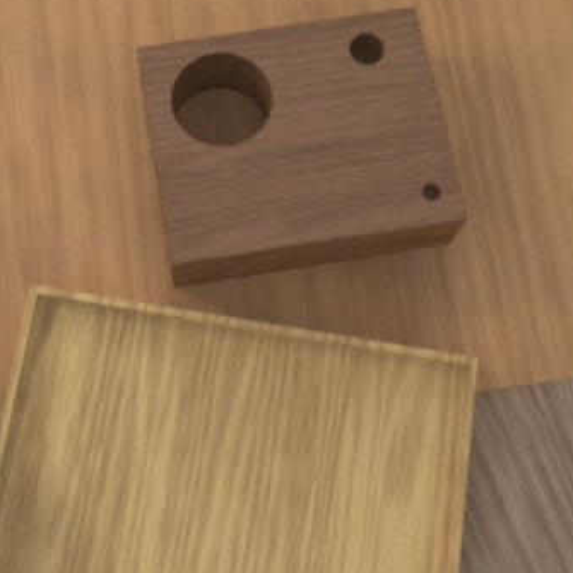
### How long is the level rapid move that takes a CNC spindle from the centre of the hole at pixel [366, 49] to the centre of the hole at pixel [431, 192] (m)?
0.066

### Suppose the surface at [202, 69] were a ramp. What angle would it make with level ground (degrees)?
90

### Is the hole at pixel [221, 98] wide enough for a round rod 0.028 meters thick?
yes

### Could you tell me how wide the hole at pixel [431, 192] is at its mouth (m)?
0.007

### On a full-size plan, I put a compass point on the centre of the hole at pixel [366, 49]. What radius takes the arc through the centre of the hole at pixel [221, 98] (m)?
0.064

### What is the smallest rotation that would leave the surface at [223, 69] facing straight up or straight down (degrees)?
90

